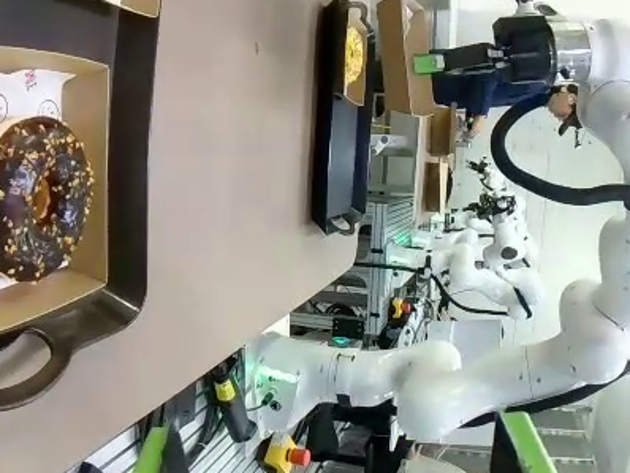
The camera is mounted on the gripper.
The z-distance from the camera to the spot at pixel (84, 102) is 35 cm.
The z-distance from the camera to the spot at pixel (375, 242) is 286 cm.
The z-distance from the camera to the spot at pixel (219, 5) is 56 cm.
The z-distance from the camera to the spot at pixel (575, 0) is 386 cm.
The z-distance from the camera to the spot at pixel (261, 394) is 108 cm.
The z-distance from the camera to the spot at pixel (16, 315) is 29 cm.
